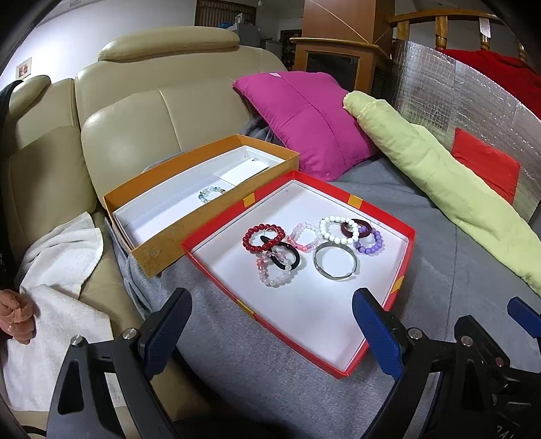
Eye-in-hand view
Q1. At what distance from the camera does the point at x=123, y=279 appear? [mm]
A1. 292 millimetres

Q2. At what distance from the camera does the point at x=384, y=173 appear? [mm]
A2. 496 millimetres

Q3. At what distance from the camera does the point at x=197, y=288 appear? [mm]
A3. 257 millimetres

